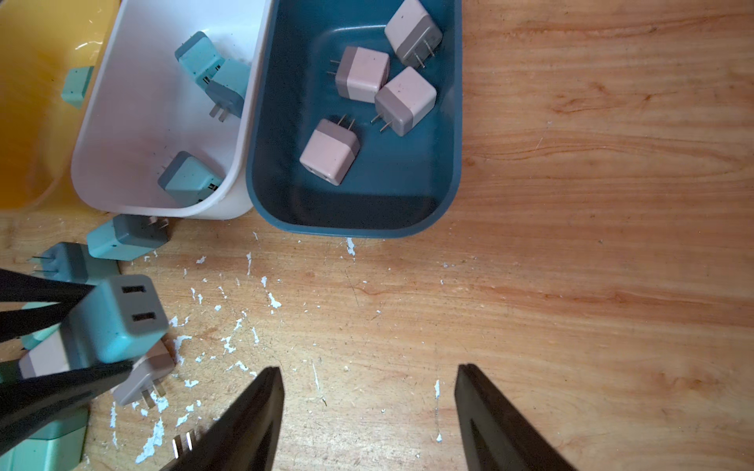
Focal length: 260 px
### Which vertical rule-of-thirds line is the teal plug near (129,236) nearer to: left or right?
left

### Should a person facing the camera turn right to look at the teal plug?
yes

